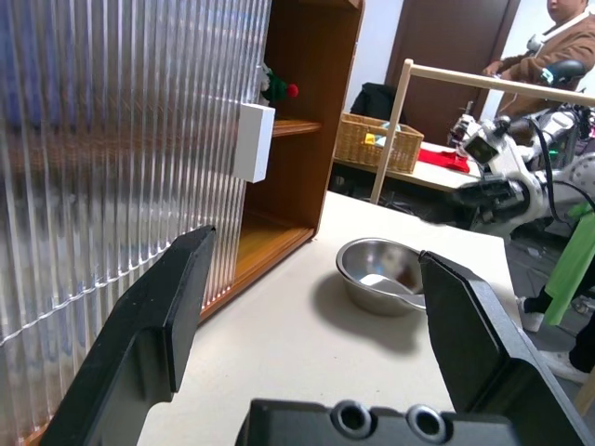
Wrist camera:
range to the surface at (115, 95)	17.7 cm
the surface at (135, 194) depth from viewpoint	20.7 cm
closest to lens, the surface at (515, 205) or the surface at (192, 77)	the surface at (192, 77)
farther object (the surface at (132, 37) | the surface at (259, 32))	the surface at (259, 32)
